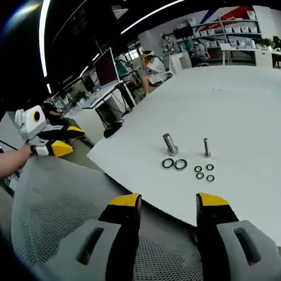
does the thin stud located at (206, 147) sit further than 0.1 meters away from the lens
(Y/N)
Y
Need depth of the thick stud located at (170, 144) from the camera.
0.320 meters
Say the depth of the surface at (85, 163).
2.080 meters
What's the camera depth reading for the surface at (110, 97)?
2.260 meters
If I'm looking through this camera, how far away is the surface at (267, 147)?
0.190 meters
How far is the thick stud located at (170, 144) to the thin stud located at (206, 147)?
0.098 meters
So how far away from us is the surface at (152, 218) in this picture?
0.242 meters
